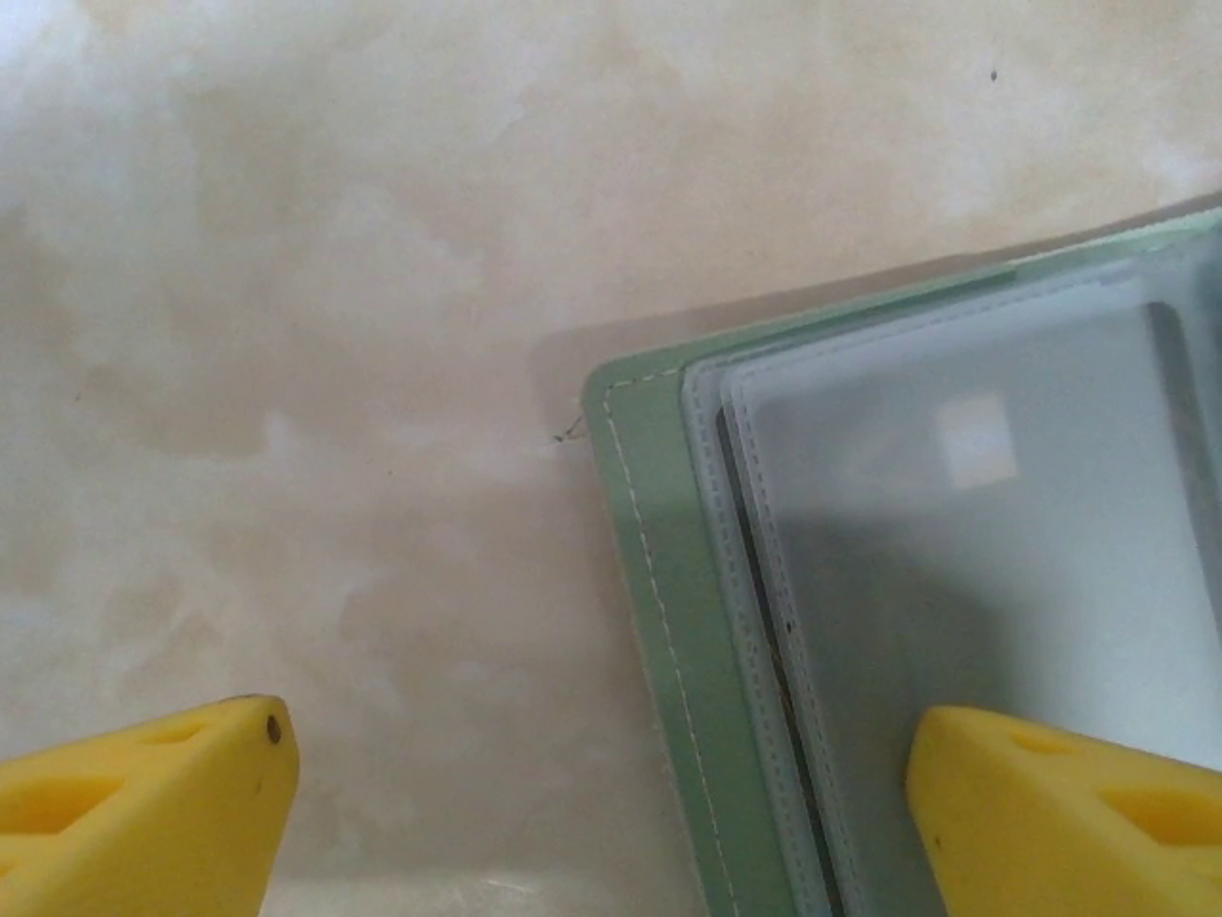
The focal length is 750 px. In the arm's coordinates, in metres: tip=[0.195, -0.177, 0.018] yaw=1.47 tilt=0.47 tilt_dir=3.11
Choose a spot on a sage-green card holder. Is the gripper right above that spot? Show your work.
Sage-green card holder: pixel (898, 505)
Where the gripper would land: (607, 712)
Gap right in the picture ≈ 0.037 m
Gap up in the picture ≈ 0.030 m
Picture right, in the arm's axes = (cos(yaw), sin(yaw)) = (cos(1.47), sin(1.47)) = (0.101, 0.995)
Picture up, in the arm's axes = (-sin(yaw), cos(yaw)) = (-0.995, 0.101)
Move = gap right × picture right + gap up × picture up = 0.037 × (0.101, 0.995) + 0.030 × (-0.995, 0.101) = (-0.026, 0.040) m
Goal = tip + move = (0.195, -0.177) + (-0.026, 0.040) = (0.169, -0.137) m
Length of the move = √((-0.026)² + 0.040²) = 0.048 m
Lined up (within 0.02 m)? 0.048 ≥ 0.02, so no
